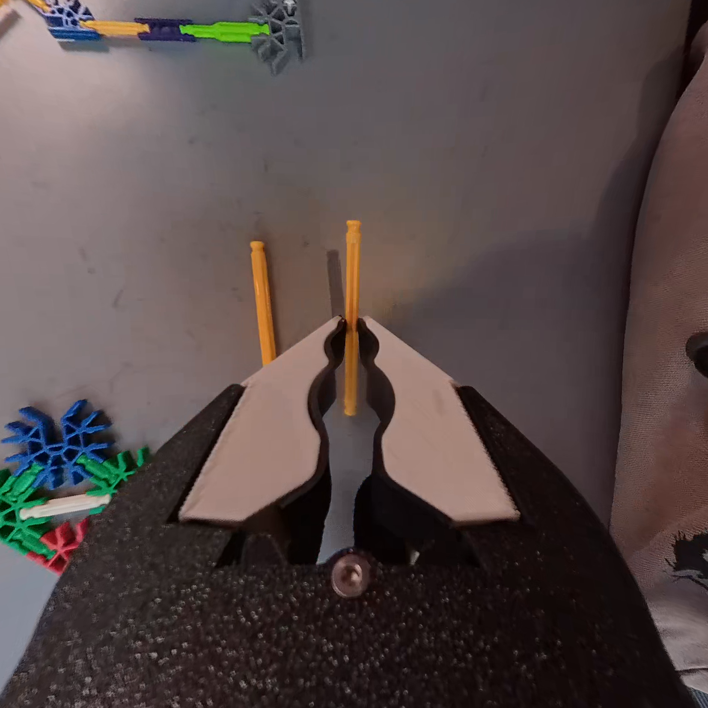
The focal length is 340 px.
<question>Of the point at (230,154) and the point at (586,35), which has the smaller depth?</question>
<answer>point at (230,154)</answer>
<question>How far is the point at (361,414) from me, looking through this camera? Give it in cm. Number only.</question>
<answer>17.0</answer>
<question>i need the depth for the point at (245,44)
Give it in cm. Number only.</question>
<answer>15.8</answer>
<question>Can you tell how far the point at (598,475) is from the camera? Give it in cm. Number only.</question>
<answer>19.2</answer>
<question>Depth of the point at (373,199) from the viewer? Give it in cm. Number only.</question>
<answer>16.9</answer>
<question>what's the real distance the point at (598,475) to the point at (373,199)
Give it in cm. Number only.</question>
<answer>19.4</answer>
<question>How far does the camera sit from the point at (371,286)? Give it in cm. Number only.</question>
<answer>17.0</answer>
